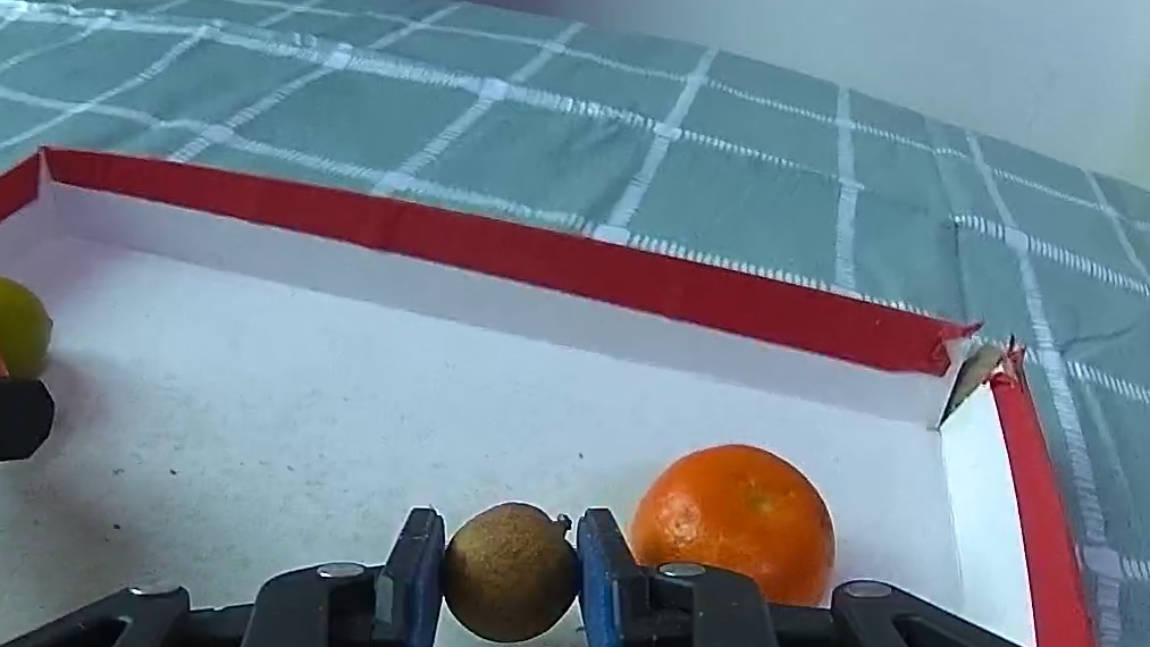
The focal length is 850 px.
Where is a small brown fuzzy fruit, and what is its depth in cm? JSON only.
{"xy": [511, 571], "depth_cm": 12.2}
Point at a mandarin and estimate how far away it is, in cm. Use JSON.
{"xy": [732, 519], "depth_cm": 16.2}
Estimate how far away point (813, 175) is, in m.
0.382
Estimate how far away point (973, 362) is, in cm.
22.3
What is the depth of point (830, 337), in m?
0.232
